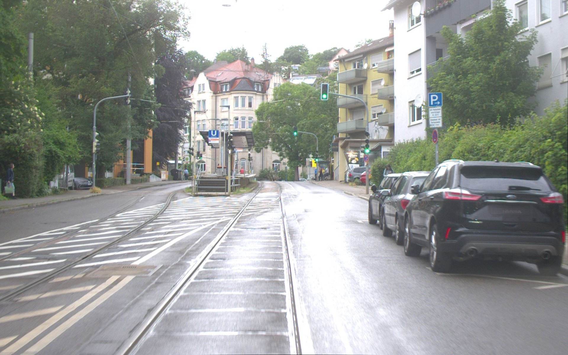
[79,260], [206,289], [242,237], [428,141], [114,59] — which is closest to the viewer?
[206,289]

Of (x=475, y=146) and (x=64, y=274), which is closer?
(x=64, y=274)

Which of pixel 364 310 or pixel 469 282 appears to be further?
pixel 469 282

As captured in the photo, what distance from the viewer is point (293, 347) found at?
8.75 meters

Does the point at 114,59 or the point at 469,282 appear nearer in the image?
the point at 469,282

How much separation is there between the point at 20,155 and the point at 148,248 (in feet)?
106

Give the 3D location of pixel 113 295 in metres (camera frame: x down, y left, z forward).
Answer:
(1.47, 2.06, 12.34)

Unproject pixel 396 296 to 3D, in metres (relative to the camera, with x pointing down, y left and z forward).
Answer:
(1.48, -1.39, 12.34)

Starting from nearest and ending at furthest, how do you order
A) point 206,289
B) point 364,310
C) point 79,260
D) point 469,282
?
point 364,310 → point 206,289 → point 469,282 → point 79,260

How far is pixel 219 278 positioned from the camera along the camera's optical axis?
46.0 ft

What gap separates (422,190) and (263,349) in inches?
358

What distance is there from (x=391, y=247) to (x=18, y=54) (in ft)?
80.3

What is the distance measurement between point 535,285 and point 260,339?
21.6 ft

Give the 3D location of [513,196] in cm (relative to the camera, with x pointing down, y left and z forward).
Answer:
(31, -326, 1429)

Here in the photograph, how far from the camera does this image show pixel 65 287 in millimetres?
13045

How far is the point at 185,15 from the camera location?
243 ft

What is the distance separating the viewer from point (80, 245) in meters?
19.9

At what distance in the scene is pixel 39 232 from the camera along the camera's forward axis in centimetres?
2413

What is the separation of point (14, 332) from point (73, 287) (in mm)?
3633

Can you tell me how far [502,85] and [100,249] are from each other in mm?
26866

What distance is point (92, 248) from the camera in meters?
19.0

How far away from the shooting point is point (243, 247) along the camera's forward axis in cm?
1940

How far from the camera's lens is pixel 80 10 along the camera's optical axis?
7549 cm
